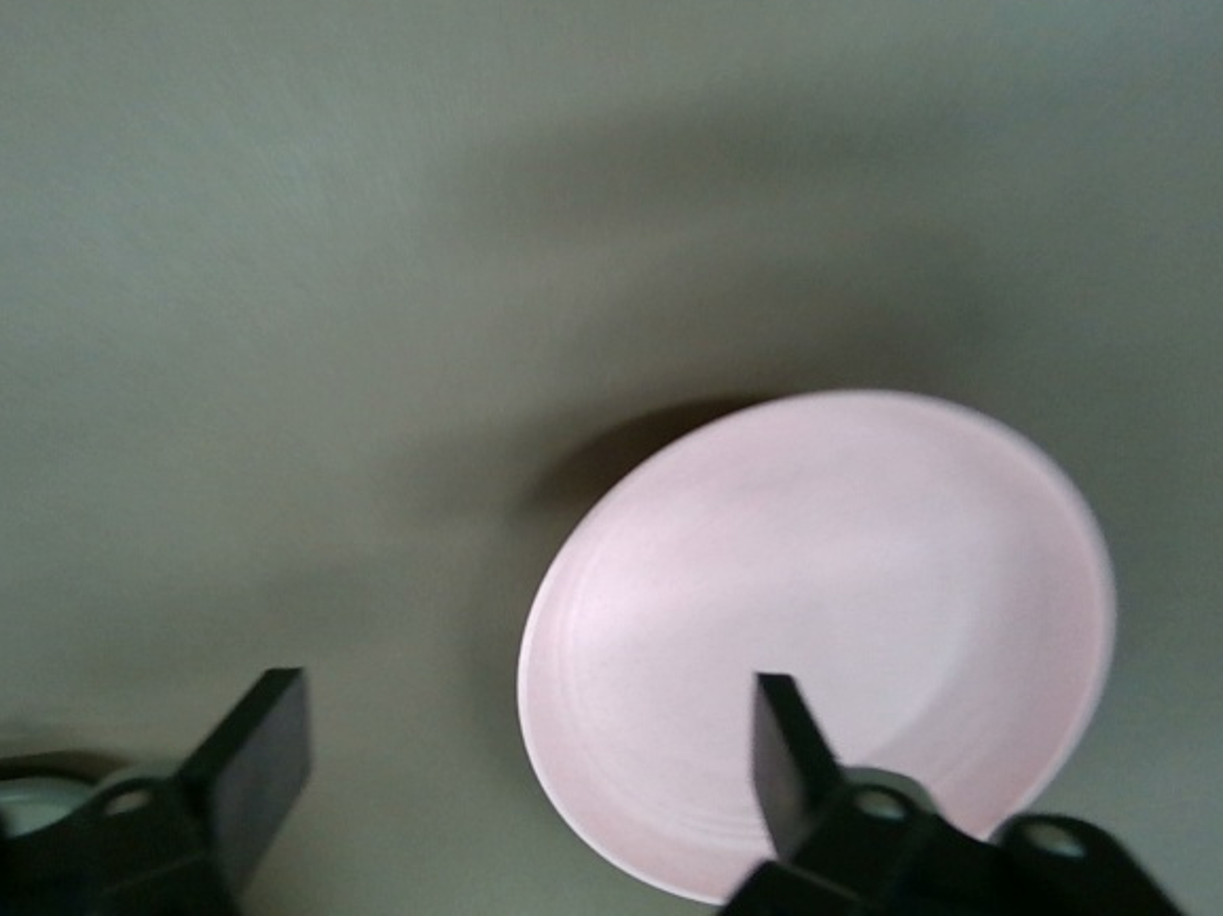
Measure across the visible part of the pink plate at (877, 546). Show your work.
Physical size ≈ 19.7 cm
Opposite edges: (519, 705), (1107, 564)
Size in pixels = √((1107 - 519)² + (705 - 564)²) = 605 px
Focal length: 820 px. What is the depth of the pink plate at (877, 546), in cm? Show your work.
Depth = focal length · physical size / size in pixels = 820 · 19.7 / 605 = 26.7 cm
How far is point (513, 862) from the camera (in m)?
0.322
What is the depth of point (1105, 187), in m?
0.257
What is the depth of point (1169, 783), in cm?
32.8
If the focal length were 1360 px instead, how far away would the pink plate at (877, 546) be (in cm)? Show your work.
Depth = focal length · physical size / size in pixels = 1360 · 19.7 / 605 = 44.3 cm
